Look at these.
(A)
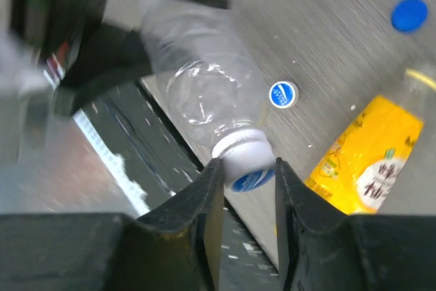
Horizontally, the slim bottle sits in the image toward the right.
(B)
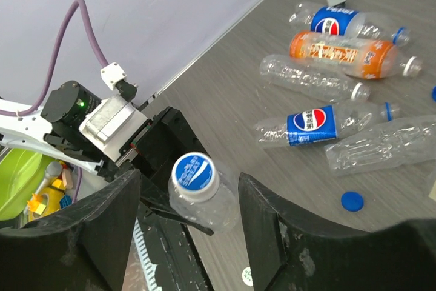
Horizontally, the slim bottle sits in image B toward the right.
